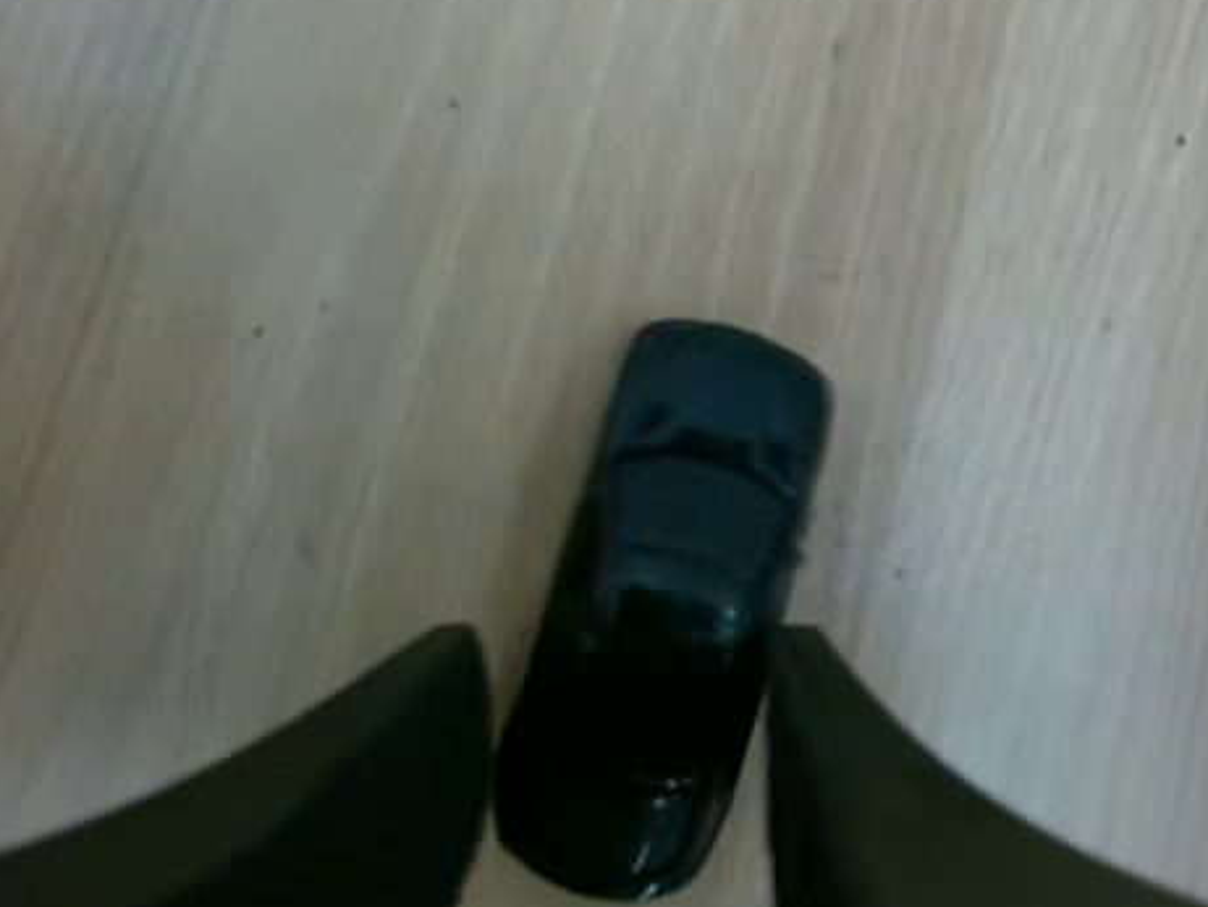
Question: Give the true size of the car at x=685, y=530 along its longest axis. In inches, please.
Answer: about 2.7 inches

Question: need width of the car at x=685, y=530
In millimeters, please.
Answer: about 26 millimeters

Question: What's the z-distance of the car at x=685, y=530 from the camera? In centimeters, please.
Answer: about 11.5 centimeters

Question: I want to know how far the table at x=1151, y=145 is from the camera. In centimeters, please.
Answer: about 14.7 centimeters

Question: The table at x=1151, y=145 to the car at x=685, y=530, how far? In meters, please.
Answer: about 0.090 meters

